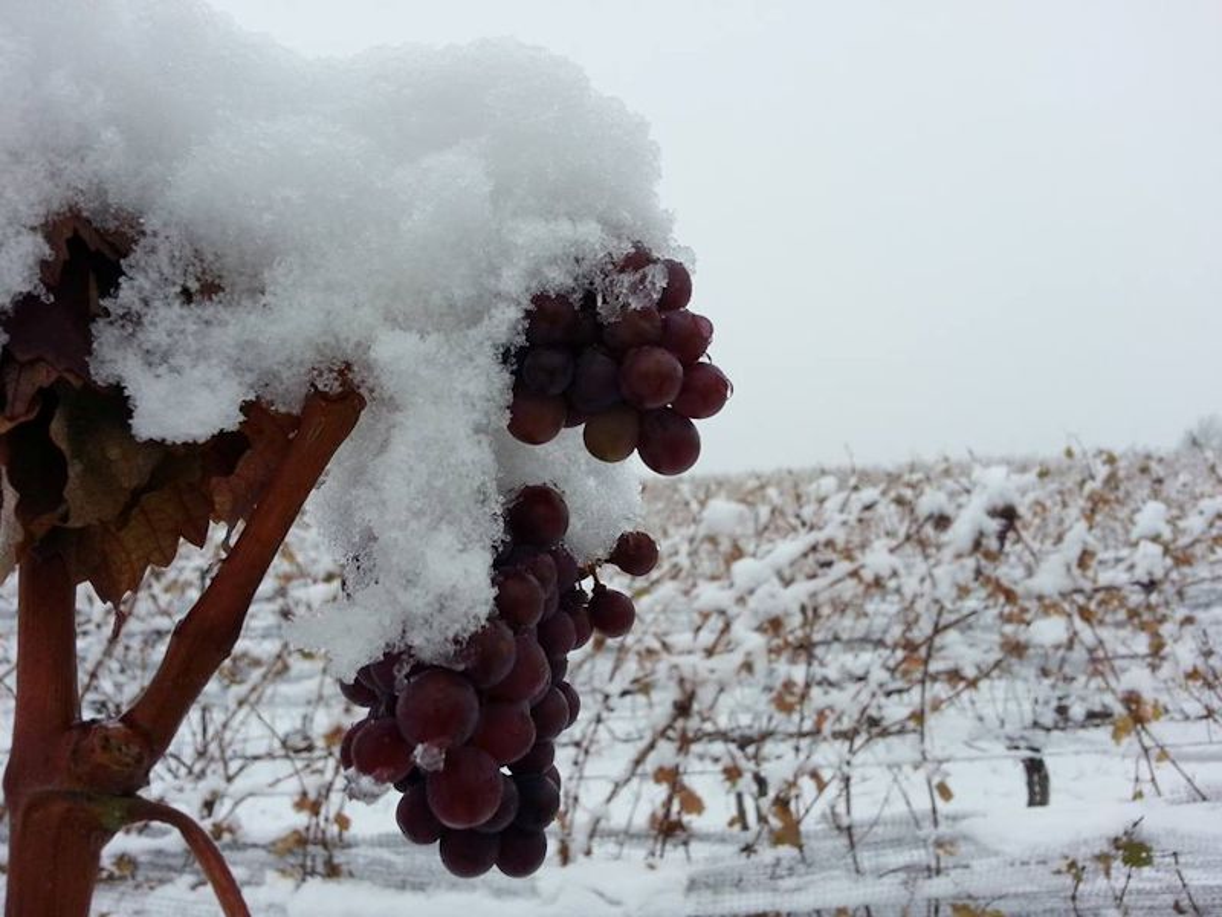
Q1. How wide does the red grape seen at 437,709 measure? In mm, please.
A1. roughly 15 millimeters

